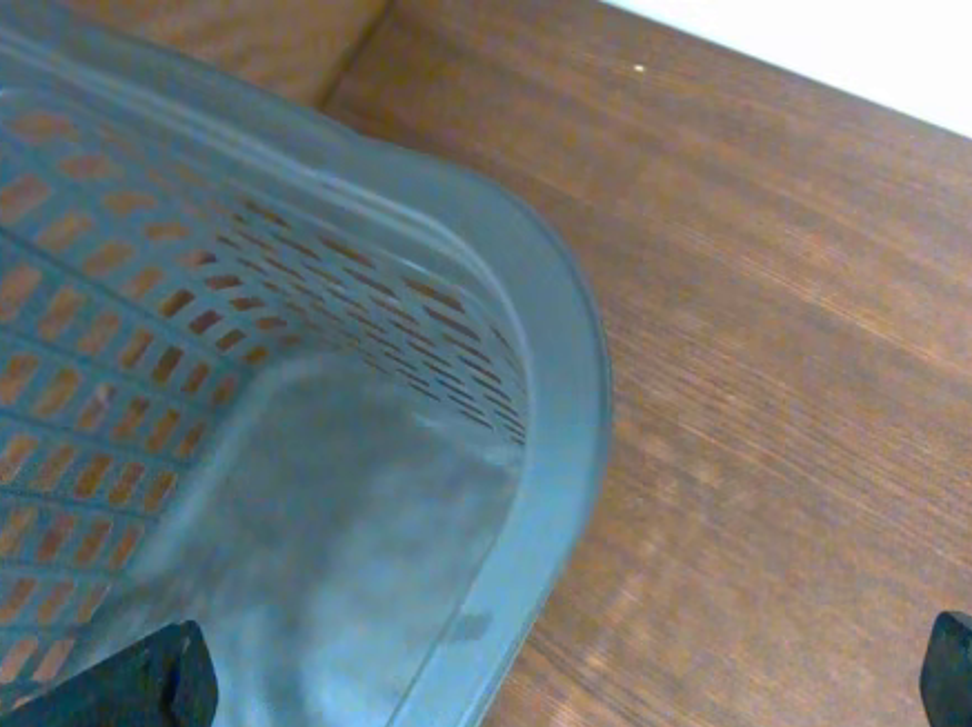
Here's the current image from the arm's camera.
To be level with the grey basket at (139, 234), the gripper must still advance twenty-seven centimetres.
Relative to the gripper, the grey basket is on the left.
